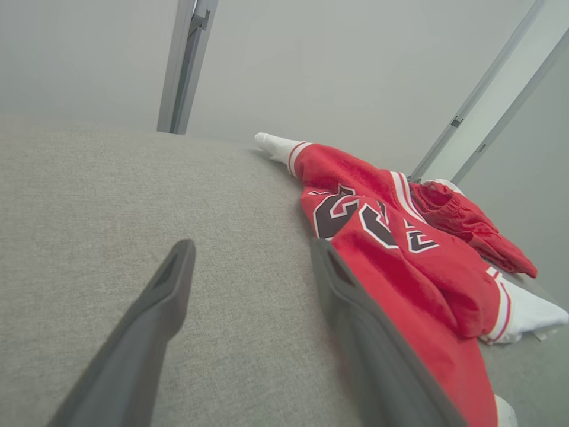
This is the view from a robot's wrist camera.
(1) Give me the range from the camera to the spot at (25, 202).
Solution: 17.3 cm
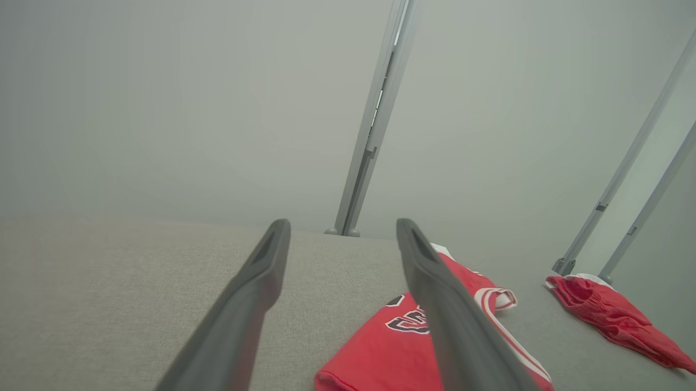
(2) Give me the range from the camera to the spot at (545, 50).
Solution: 71.4 cm
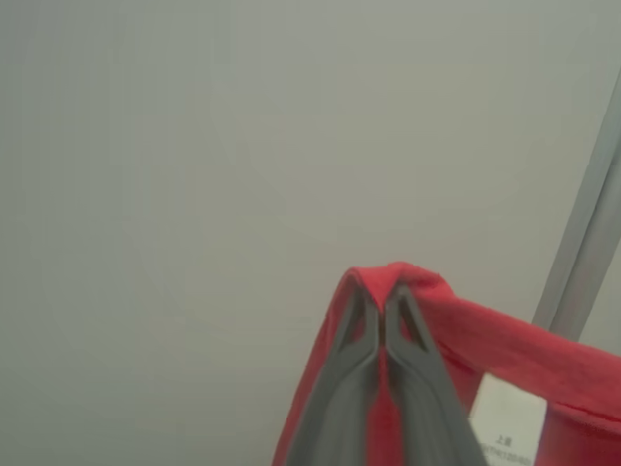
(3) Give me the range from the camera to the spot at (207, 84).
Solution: 32.5 cm
